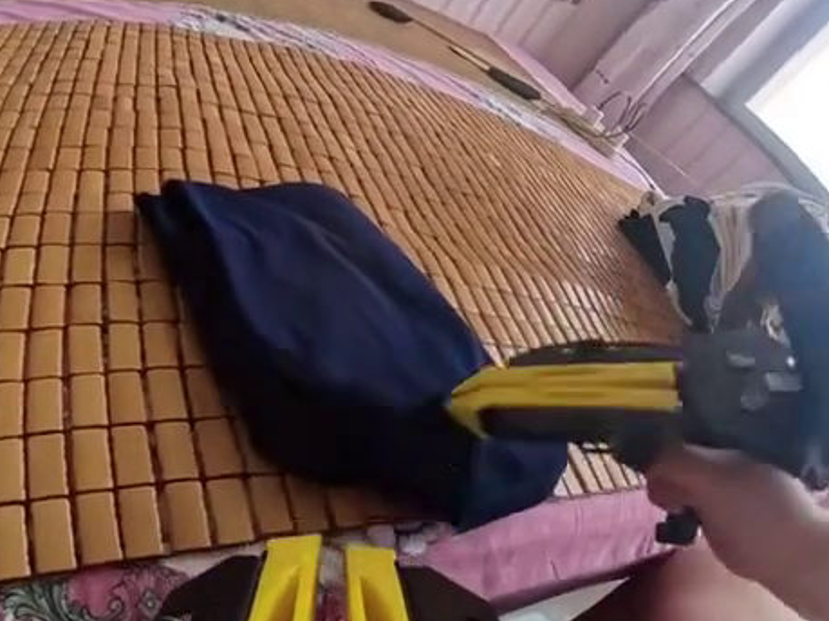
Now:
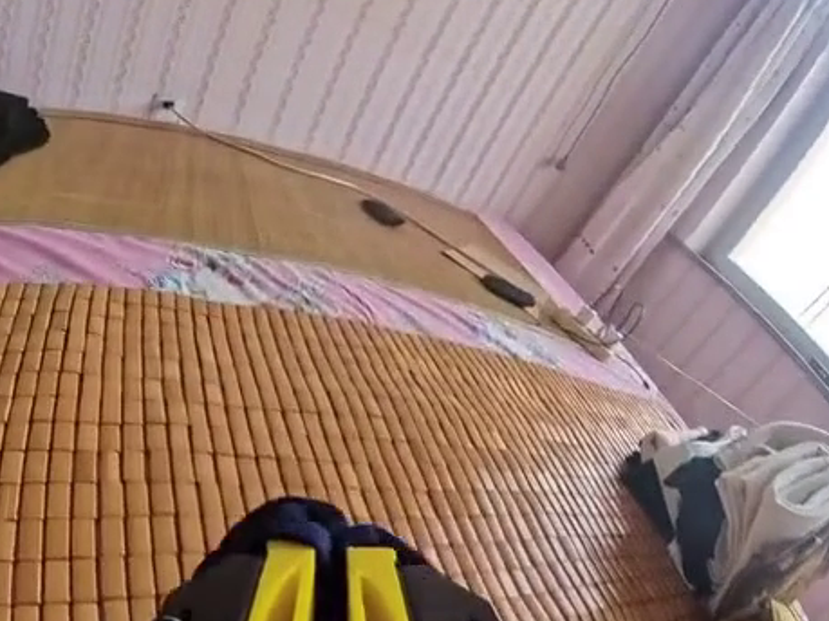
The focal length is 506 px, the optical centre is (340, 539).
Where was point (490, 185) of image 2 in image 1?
[503, 11]
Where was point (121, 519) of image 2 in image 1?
[132, 130]
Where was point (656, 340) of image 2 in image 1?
[668, 173]
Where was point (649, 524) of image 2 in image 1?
[647, 269]
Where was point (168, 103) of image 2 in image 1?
out of view
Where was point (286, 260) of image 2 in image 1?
[291, 24]
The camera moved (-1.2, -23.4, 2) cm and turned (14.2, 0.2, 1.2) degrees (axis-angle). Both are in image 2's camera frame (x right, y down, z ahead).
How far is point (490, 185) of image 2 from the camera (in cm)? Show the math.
Same point in image 1: (503, 11)
Lens distortion: too large to triangulate
Depth ≈ 138.6 cm
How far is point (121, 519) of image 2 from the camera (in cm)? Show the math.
Same point in image 1: (132, 130)
Lens distortion: too large to triangulate
Depth ≈ 37.3 cm
